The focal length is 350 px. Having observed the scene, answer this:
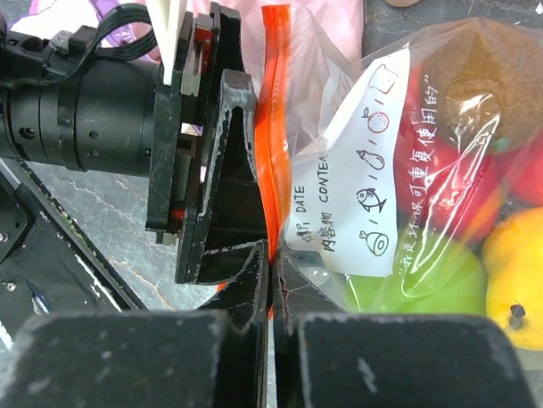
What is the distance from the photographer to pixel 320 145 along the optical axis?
0.130 m

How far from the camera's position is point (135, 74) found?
0.497 ft

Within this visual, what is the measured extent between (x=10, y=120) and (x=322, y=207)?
0.130 m

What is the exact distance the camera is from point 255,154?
0.382ft

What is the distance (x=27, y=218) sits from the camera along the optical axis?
36.2 cm

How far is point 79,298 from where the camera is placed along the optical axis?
1.102 feet

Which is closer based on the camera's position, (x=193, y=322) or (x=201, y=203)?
(x=193, y=322)

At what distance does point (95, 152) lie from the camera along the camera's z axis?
154 millimetres

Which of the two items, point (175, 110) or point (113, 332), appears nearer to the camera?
point (113, 332)

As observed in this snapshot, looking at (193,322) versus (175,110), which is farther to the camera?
(175,110)

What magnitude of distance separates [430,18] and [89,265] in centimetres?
36.7

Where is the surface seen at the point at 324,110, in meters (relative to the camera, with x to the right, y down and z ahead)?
(0.021, -0.036, 0.134)

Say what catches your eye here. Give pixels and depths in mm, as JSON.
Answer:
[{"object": "white printed label", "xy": [365, 179], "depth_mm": 134}]

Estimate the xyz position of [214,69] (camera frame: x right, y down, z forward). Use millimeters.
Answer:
(-26, -61, 159)

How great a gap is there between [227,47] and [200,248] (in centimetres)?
9.6

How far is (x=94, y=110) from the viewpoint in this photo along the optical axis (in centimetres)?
14.5

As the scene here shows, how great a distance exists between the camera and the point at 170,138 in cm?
14.2
